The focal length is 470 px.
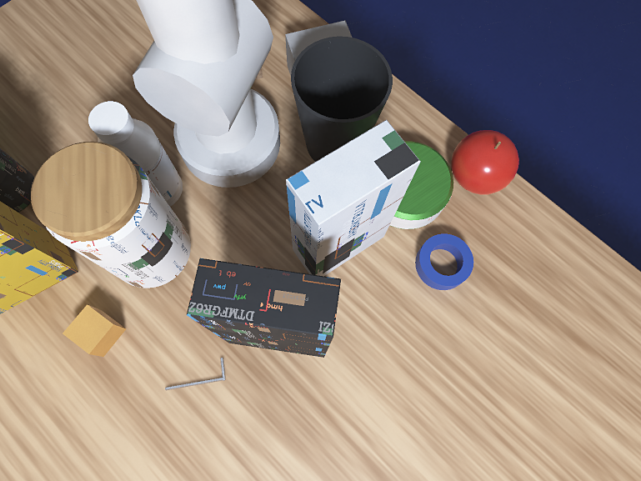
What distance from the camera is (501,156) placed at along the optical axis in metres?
0.45

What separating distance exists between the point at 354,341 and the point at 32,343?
0.30 metres

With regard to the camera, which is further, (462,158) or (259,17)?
(462,158)

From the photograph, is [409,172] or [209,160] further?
[209,160]

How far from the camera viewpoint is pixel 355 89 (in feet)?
1.53

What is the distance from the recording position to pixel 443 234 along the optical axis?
0.46 meters

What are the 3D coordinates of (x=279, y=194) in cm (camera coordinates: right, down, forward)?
(-4.2, -4.7, 49.0)

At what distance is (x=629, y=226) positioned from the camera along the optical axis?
51.19 inches

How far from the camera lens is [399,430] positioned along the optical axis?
0.42 m

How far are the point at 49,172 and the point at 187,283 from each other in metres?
0.17

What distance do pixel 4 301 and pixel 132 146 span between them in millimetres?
193

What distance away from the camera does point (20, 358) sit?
43.3 centimetres

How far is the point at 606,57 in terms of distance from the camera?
1.47m

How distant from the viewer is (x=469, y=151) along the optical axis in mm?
453

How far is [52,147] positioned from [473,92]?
1.23m

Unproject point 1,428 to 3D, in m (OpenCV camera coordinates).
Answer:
(-0.279, 0.164, 0.415)

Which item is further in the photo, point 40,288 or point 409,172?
point 40,288
